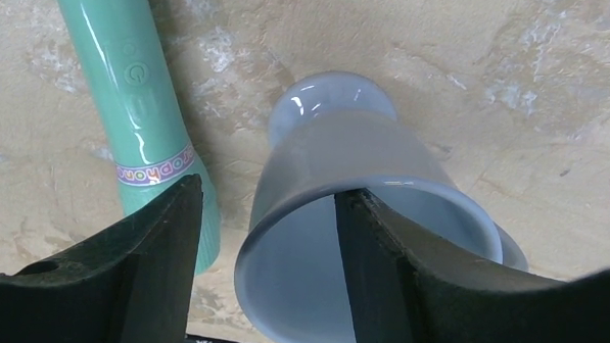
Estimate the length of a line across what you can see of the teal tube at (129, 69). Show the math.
Real span ≈ 3.2 cm
Opposite edges: (88, 83), (165, 58)
Span in pixels = √((165 − 88)² + (83 − 58)²) = 81 px
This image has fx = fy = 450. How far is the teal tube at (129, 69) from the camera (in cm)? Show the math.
Depth = focal length × real span / span in pixels = 450 × 3.2 / 81 = 17.8 cm
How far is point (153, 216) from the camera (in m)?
0.10
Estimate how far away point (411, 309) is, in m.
0.07
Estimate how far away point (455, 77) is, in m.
0.21
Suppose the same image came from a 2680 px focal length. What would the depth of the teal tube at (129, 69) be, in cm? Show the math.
Depth = focal length × real span / span in pixels = 2680 × 3.2 / 81 = 105.9 cm
